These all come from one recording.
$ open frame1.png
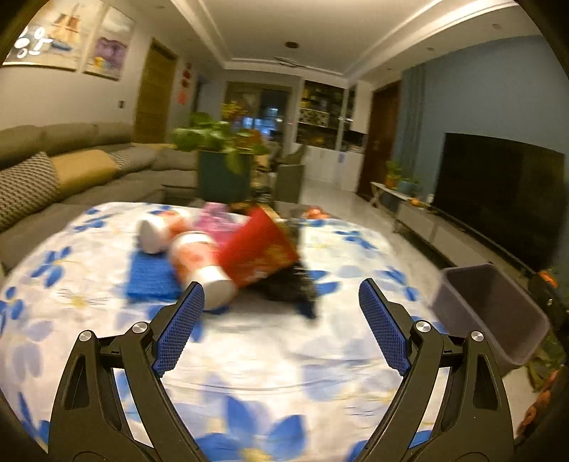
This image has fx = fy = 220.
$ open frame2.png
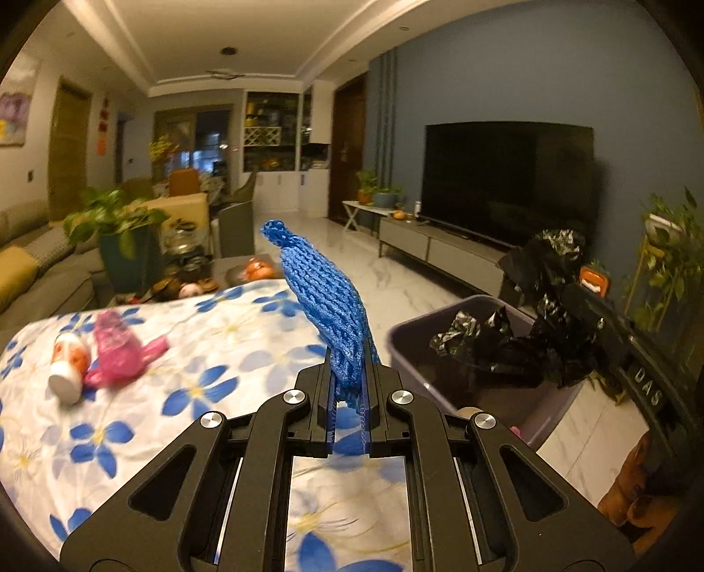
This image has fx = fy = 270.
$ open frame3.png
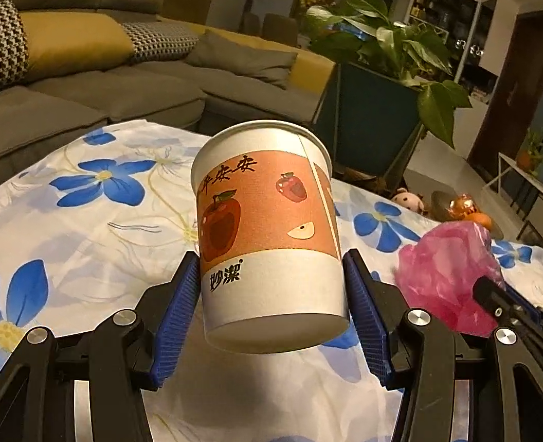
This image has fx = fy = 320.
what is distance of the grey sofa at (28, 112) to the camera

~60.5 centimeters

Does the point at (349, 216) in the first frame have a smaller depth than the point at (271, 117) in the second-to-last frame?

yes

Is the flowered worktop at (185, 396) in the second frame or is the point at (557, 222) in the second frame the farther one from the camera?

the point at (557, 222) in the second frame

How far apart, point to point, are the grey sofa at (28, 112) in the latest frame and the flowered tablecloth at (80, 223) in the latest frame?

~71.6 centimeters

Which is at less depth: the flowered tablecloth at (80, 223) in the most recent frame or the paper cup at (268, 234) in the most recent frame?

the paper cup

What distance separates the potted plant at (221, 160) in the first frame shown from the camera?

~56.0 centimeters

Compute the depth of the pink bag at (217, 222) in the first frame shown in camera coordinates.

~32.5 centimeters

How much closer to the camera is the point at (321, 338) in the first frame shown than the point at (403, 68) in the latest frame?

15.8 centimeters

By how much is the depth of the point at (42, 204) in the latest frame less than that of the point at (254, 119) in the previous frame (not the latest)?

381.1 centimeters

